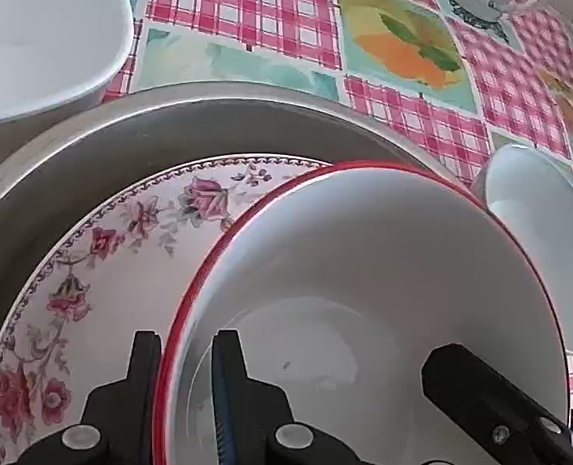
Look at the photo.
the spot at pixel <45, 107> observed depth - 12.6 centimetres
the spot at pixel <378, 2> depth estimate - 33.4 centimetres
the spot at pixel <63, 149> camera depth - 12.3 centimetres
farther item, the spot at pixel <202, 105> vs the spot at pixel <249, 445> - the spot at pixel <202, 105>
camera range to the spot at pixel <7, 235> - 11.0 centimetres
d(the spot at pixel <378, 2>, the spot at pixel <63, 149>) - 29.3 centimetres
